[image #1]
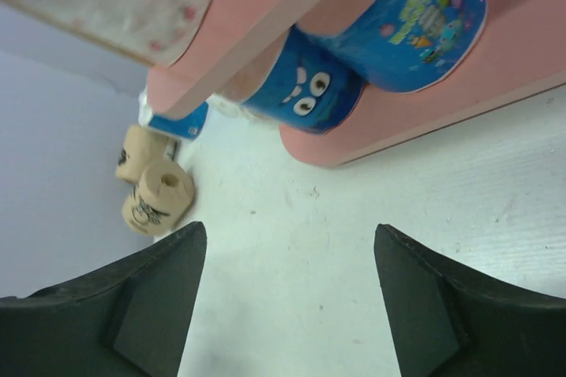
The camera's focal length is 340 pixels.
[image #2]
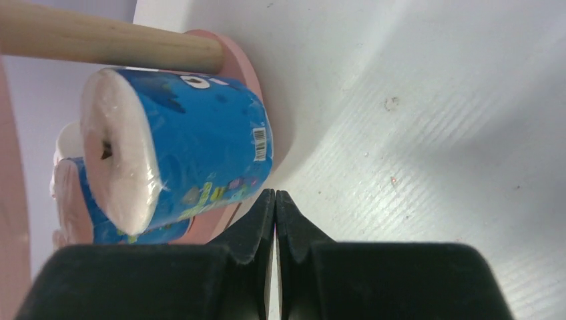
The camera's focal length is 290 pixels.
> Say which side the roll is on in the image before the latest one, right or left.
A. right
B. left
B
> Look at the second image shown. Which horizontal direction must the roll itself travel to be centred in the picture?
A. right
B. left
A
